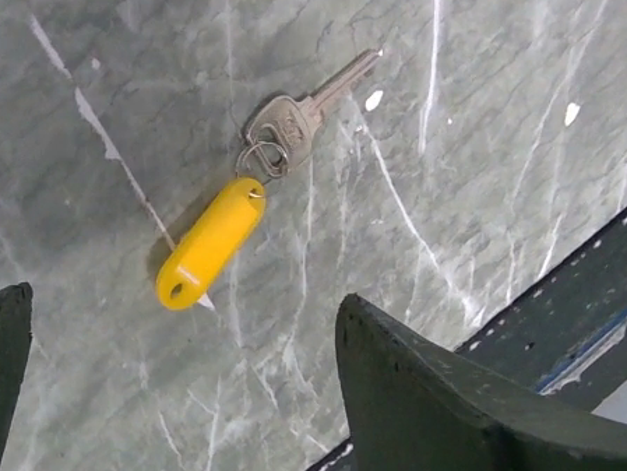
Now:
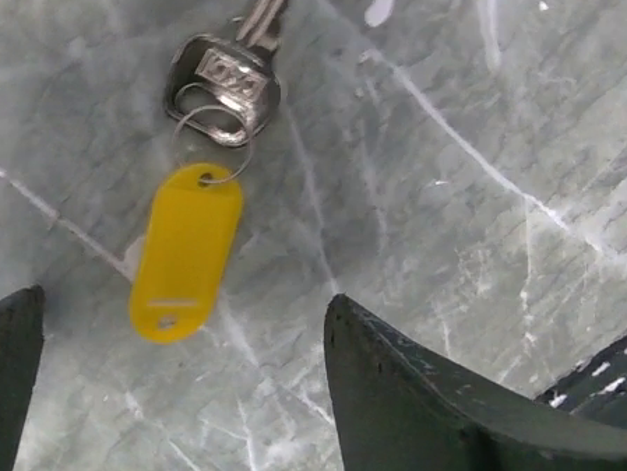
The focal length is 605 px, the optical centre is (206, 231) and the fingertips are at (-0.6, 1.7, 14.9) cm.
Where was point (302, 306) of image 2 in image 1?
[281, 301]
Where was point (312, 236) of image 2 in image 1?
[301, 247]
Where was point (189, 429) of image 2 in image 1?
[176, 401]
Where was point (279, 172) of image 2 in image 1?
[294, 195]
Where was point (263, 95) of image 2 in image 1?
[305, 145]
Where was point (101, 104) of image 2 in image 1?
[203, 120]
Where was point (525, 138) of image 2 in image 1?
[428, 201]
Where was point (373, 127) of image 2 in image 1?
[353, 176]
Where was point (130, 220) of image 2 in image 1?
[193, 212]
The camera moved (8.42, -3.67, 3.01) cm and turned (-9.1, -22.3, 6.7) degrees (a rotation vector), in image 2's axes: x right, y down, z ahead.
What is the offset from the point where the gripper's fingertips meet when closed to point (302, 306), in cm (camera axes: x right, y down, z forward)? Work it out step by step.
Same point in image 1: (281, 301)
Lens distortion: small
Corrected for the turn = (281, 301) rotated by (9.1, 22.3, -6.7) degrees = (548, 181)
Parallax in x = 548 - 302 = 246 px
Pixels from centre = 548 - 206 = 342 px
Depth = (focal length × move right - pixels from centre × move ahead) / parallax = (605 × 8.42 - 342 × 3.01) / 246 = (5094.1 - 1029.42) / 246 = 4064.68 / 246 = 16.5 cm
Right of the camera = (x - centre x) × depth / focal length = (302 - 206) × 16.5 / 605 = 2.6 cm
Down from the camera = (y - centre y) × depth / focal length = (306 - 231) × 16.5 / 605 = 2.0 cm
From the fingertips = (right, down, depth) - fingertips = (2.6, 2.0, 16.5) - (-0.6, 1.7, 14.9) = (3.2, 0.3, 1.6) cm
Between the fingers? maybe
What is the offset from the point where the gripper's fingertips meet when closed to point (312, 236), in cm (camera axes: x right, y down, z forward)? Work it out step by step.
Same point in image 1: (301, 247)
Lens distortion: small
Corrected for the turn = (301, 247) rotated by (9.1, 22.3, -6.7) degrees = (571, 116)
Parallax in x = 571 - 312 = 259 px
Pixels from centre = 571 - 206 = 365 px
Depth = (focal length × move right - pixels from centre × move ahead) / parallax = (605 × 8.42 - 365 × 3.01) / 259 = (5094.1 - 1098.65) / 259 = 3995.45 / 259 = 15.4 cm
Right of the camera = (x - centre x) × depth / focal length = (312 - 206) × 15.4 / 605 = 2.7 cm
Down from the camera = (y - centre y) × depth / focal length = (236 - 231) × 15.4 / 605 = 0.1 cm
From the fingertips = (right, down, depth) - fingertips = (2.7, 0.1, 15.4) - (-0.6, 1.7, 14.9) = (3.3, -1.6, 0.5) cm
Between the fingers? no
